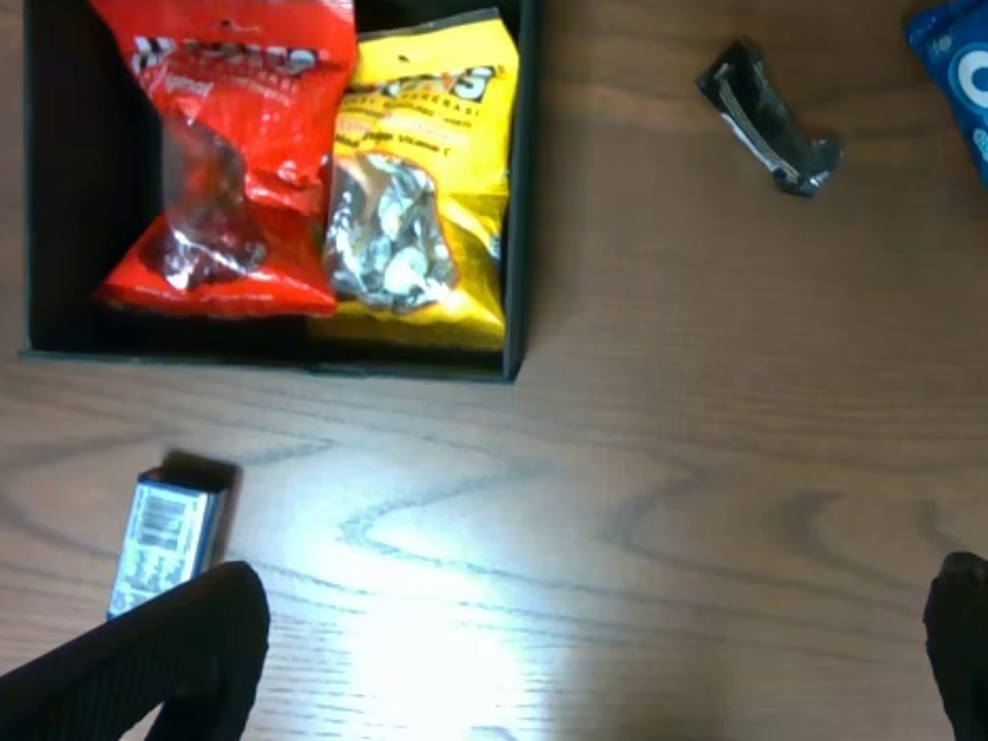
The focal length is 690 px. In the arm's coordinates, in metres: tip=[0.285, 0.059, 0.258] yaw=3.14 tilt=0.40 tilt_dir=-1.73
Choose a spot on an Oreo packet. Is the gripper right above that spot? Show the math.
Oreo packet: pixel (974, 39)
Going straight down, the gripper lands at: (559, 403)
Gap right in the image ≈ 0.199 m
Gap up in the image ≈ 0.179 m
Image right, in the arm's axes = (cos(yaw), sin(yaw)) = (cos(3.14), sin(3.14)) = (-1.000, 0.002)
Image up, in the arm's axes = (-sin(yaw), cos(yaw)) = (-0.002, -1.000)
Move = gap right × image right + gap up × image up = 0.199 × (-1.000, 0.002) + 0.179 × (-0.002, -1.000) = (-0.199, -0.179) m
Goal = tip + move = (0.285, 0.059) + (-0.199, -0.179) = (0.086, -0.120) m
Length of the move = √((-0.199)² + (-0.179)²) = 0.268 m
Lined up (within 0.02 m)? 0.268 ≥ 0.02, so no
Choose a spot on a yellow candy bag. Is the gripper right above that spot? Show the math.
Yellow candy bag: pixel (424, 113)
Going straight down, the gripper lands at: (559, 403)
Gap right in the image ≈ -0.059 m
Gap up in the image ≈ 0.131 m
Image right, in the arm's axes = (cos(yaw), sin(yaw)) = (cos(3.14), sin(3.14)) = (-1.000, 0.002)
Image up, in the arm's axes = (-sin(yaw), cos(yaw)) = (-0.002, -1.000)
Move = gap right × image right + gap up × image up = -0.059 × (-1.000, 0.002) + 0.131 × (-0.002, -1.000) = (0.059, -0.131) m
Goal = tip + move = (0.285, 0.059) + (0.059, -0.131) = (0.344, -0.072) m
Length of the move = √(0.059² + (-0.131)²) = 0.144 m
Lined up (within 0.02 m)? 0.144 ≥ 0.02, so no
